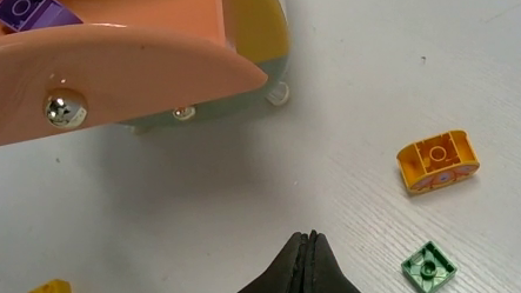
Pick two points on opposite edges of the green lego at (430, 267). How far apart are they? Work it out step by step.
True size: about 3.5 cm
Opposite edges: (412, 282), (444, 256)
Size in pixels = sqrt((444 - 412)^2 + (282 - 256)^2) = 41 px
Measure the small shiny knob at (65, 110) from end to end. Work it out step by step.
True size: about 2.3 cm
Opposite edges: (65, 88), (65, 128)
Size in pixels = 128 - 88 = 40 px
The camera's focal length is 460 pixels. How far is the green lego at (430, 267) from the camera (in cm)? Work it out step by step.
Depth = focal length * true size / size in pixels = 460 * 3.5 / 41 = 39.3 cm
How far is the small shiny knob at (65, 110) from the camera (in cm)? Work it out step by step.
Depth = focal length * true size / size in pixels = 460 * 2.3 / 40 = 26.4 cm
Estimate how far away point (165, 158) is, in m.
0.479
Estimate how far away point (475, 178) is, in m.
0.409
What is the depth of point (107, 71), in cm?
24.4
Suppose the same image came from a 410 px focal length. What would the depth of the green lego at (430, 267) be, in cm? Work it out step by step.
Depth = focal length * true size / size in pixels = 410 * 3.5 / 41 = 35.0 cm
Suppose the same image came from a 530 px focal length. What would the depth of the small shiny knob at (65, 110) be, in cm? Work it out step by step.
Depth = focal length * true size / size in pixels = 530 * 2.3 / 40 = 30.5 cm
